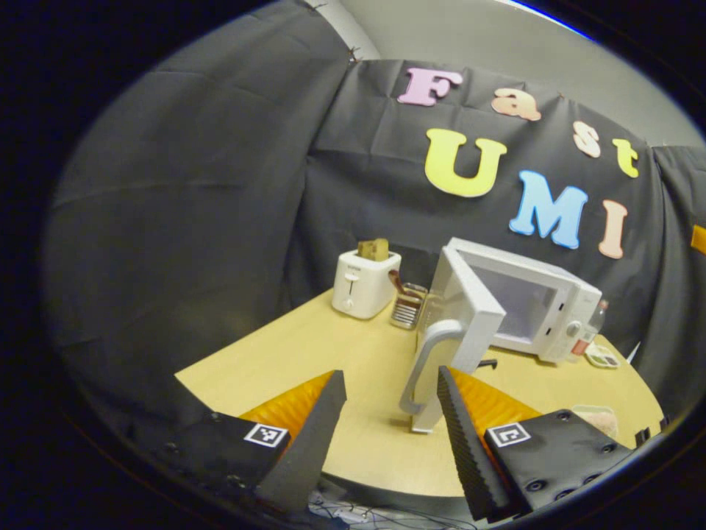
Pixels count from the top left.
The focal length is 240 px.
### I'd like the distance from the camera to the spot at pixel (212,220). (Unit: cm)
Estimated at 67.7 cm.

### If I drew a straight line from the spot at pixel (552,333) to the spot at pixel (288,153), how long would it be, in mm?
It's about 1169 mm.

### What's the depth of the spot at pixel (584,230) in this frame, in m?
Maybe 0.671 m.

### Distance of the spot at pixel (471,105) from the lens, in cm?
It's roughly 78.1 cm from the lens.

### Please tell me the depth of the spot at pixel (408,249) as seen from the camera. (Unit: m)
I'd say 0.960 m.

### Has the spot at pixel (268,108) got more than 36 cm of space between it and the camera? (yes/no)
Yes

